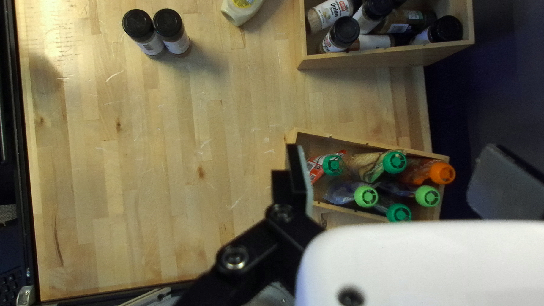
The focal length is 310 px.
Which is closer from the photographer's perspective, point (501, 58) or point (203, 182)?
point (203, 182)

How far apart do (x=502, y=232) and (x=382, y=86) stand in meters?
0.584

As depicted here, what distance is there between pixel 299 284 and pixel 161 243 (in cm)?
55.4

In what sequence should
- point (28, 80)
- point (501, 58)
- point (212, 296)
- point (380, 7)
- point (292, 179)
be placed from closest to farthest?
point (212, 296), point (292, 179), point (380, 7), point (28, 80), point (501, 58)

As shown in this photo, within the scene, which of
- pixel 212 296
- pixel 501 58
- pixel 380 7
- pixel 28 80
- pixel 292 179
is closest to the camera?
pixel 212 296

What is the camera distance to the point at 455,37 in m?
0.518

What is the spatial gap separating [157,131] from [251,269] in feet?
1.722

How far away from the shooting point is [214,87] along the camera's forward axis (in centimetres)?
59.1

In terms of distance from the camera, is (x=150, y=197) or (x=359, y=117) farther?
(x=359, y=117)

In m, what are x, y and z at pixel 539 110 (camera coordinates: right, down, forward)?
(0.488, -0.077, 0.582)

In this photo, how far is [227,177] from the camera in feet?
1.941

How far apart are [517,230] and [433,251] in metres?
0.027

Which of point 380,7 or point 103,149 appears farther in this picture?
point 103,149

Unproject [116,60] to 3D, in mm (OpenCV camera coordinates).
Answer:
(-290, -173, 570)

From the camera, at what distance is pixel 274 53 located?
1.982 ft

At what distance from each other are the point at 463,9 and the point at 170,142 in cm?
55.6

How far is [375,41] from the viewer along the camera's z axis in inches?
22.59

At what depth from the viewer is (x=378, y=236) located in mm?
89

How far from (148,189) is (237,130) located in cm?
20.0

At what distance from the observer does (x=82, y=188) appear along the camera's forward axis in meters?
0.562

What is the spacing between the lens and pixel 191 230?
583 mm

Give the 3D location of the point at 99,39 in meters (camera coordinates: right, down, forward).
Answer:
(-0.321, -0.211, 0.567)

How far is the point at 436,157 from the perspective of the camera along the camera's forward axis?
20.92 inches
